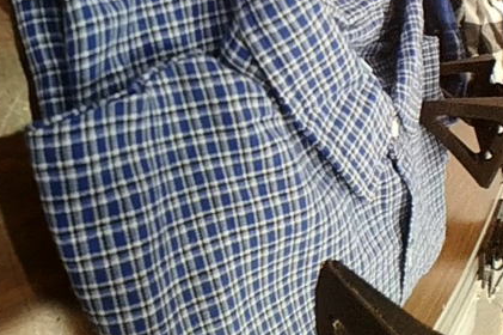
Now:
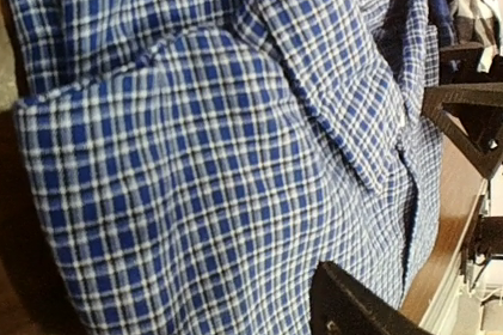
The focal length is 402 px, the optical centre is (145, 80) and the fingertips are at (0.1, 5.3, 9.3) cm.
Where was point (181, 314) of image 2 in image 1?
[170, 305]
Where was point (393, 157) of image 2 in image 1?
[385, 166]
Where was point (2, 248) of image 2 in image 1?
[19, 247]
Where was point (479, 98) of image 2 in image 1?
[477, 112]
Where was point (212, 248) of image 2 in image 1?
[201, 249]
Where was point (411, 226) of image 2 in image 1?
[407, 232]
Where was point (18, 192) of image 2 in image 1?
[34, 199]
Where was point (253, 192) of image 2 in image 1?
[238, 199]
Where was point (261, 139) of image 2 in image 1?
[244, 152]
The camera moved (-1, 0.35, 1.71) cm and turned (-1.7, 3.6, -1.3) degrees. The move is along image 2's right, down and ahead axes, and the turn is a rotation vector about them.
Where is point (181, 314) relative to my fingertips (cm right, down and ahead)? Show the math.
Same point in image 1: (170, 305)
Lens distortion: noticeable, but triangulation still works here
Corrected for the turn = (170, 305) rotated by (1.7, -3.6, 1.3) degrees = (140, 289)
Parallax in x = 140 - 181 = -41 px
Pixels from centre = 140 - 145 = -5 px
Depth = (focal length × move right - pixels from centre × move ahead) / parallax = (402 × (-1) - (-5) × 1.71) / (-41) = (-402 - (-8.55)) / (-41) = -393.45 / (-41) = 9.6 cm
Right of the camera ≈ 1.0 cm
Down from the camera ≈ 6.3 cm
Offset = (right, down, depth) - fingertips = (1.0, 6.3, 9.6) - (0.1, 5.3, 9.3) = (0.9, 1.0, 0.3) cm
Would closing now pinch that exact spot? maybe
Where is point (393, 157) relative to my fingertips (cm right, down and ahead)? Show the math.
Same point in image 1: (385, 166)
Lens distortion: too large to triangulate
Depth by eye ≈ 16.1 cm
Right of the camera ≈ 11.6 cm
Down from the camera ≈ 3.6 cm
Offset = (right, down, depth) - fingertips = (11.6, 3.6, 16.1) - (0.1, 5.3, 9.3) = (11.5, -1.7, 6.8) cm
Would closing now pinch that exact spot? no
